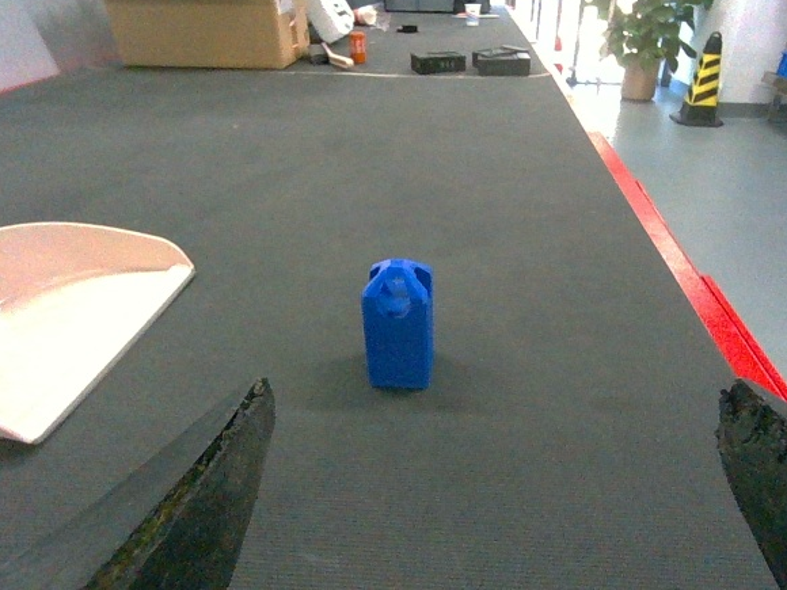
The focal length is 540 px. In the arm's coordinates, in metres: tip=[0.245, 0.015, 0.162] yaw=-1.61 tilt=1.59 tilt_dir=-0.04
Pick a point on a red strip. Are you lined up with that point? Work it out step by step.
Red strip: at (738, 346)
Where the gripper would land, going straight down: below the picture
Offset right in the picture: about 0.238 m
Offset up in the picture: about 0.285 m
Picture right, in the arm's axes = (cos(yaw), sin(yaw)) = (cos(-1.61), sin(-1.61)) = (-0.039, -0.999)
Picture up, in the arm's axes = (-sin(yaw), cos(yaw)) = (0.999, -0.039)
Move = offset right * picture right + offset up * picture up = 0.238 * (-0.039, -0.999) + 0.285 * (0.999, -0.039) = (0.275, -0.249) m
Goal = tip + move = (0.245, 0.015) + (0.275, -0.249) = (0.520, -0.234) m
Distance to move = sqrt(0.275^2 + (-0.249)^2) = 0.371 m
Lined up (within 0.02 m)? 0.371 >= 0.02, so no
